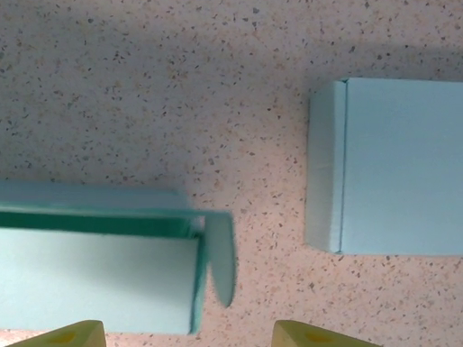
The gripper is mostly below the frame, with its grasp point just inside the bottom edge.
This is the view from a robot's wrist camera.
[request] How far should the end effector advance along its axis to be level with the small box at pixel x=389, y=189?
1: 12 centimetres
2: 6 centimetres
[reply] 1
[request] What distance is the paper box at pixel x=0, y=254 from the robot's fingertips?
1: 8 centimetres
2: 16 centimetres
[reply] 1
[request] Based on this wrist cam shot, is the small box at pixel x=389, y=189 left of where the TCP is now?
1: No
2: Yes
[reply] 1
